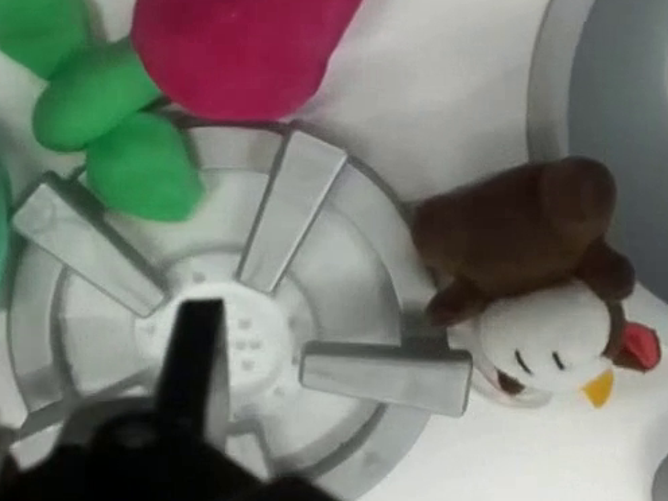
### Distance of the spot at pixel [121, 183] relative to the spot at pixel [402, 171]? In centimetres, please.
about 8.1 centimetres

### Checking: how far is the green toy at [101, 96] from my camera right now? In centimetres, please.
about 26.8 centimetres

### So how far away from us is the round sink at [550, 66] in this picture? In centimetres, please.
about 27.9 centimetres

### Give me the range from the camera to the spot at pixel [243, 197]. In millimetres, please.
about 288 millimetres

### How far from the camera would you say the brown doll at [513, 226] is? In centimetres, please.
about 25.9 centimetres

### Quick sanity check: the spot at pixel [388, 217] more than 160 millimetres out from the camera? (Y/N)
Y

